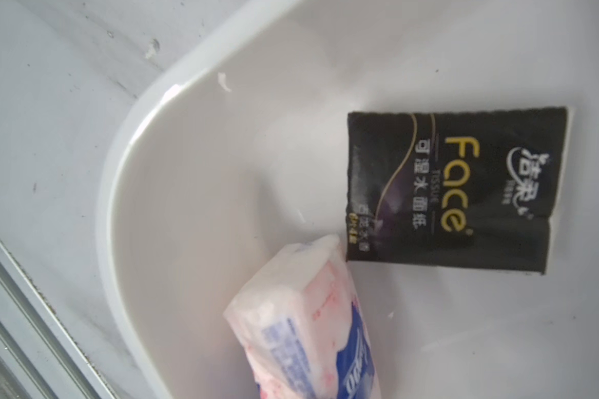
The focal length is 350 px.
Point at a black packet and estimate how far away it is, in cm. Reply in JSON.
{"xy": [454, 177], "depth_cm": 10.1}
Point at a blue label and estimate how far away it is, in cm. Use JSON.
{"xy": [354, 365], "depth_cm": 10.4}
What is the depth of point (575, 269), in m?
0.120
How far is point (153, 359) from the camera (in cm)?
10.0
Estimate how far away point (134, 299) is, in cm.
9.5
